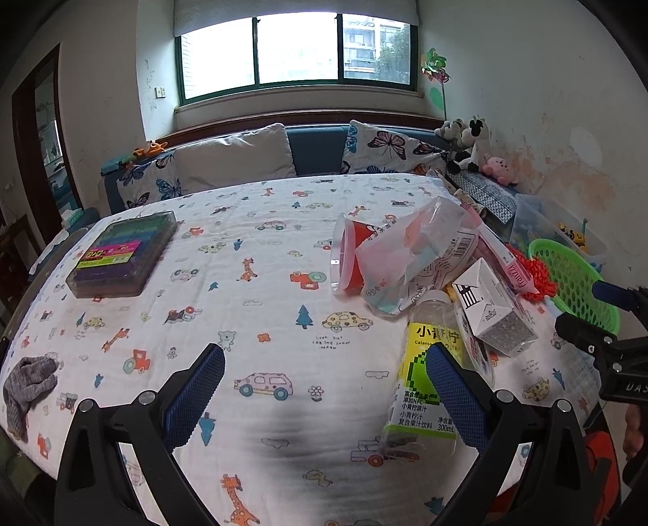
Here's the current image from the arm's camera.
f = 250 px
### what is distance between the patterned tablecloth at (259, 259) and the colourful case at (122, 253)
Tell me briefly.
That's roughly 9.6 in.

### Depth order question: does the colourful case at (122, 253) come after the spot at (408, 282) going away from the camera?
Yes.

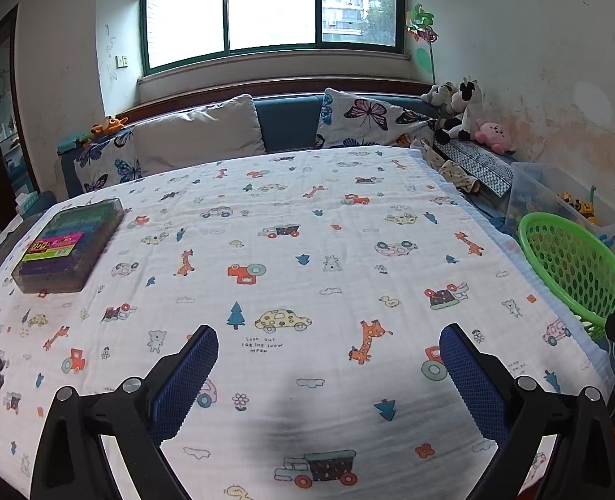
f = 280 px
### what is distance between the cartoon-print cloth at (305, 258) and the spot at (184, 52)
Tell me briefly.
That's roughly 84.8 in.

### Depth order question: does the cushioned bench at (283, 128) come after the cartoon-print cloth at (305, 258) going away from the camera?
Yes.

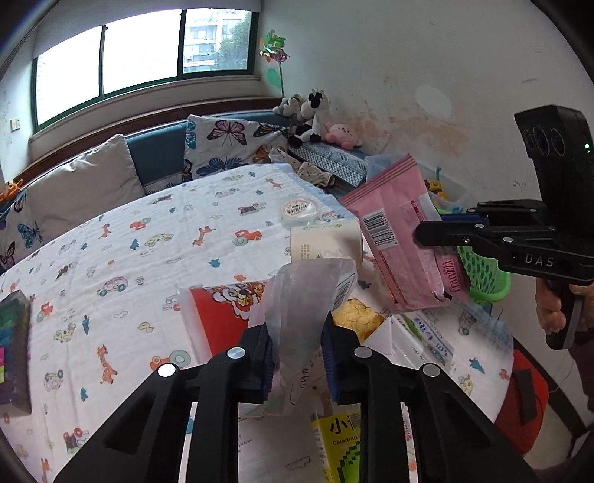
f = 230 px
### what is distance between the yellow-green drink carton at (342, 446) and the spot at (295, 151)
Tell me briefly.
That's roughly 54.5 in.

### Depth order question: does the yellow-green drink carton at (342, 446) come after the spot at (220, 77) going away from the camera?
No.

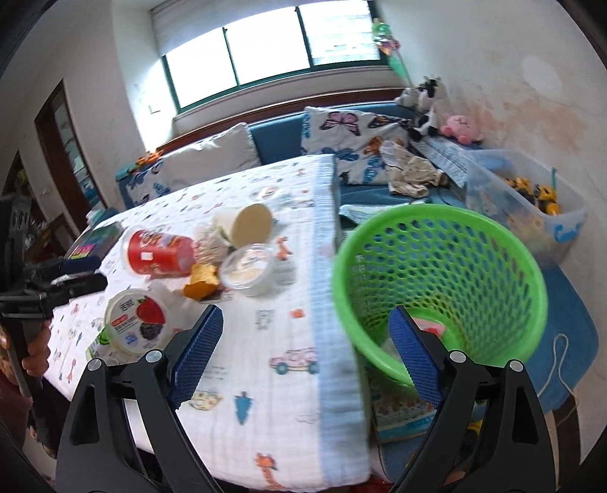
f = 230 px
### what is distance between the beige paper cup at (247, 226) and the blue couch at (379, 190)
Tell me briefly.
That's roughly 31.8 in.

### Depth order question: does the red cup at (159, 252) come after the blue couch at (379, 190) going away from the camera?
No.

